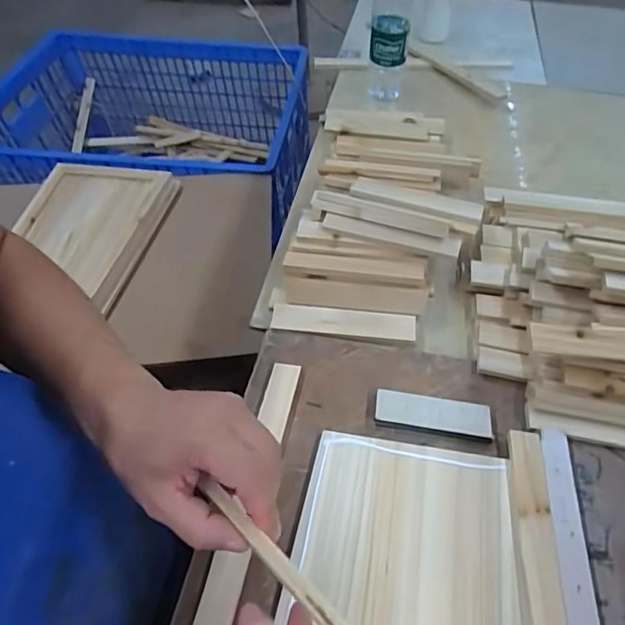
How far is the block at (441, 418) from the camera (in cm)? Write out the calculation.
Endpoints: (375, 404), (491, 424)
Actual size ≈ 11.5 cm
Size in the image = √((491 − 375)² + (424 − 404)²) = 118 px
Focal length ≈ 470 px
Depth = focal length × actual size / size in the image = 470 × 11.5 / 118 = 45.8 cm
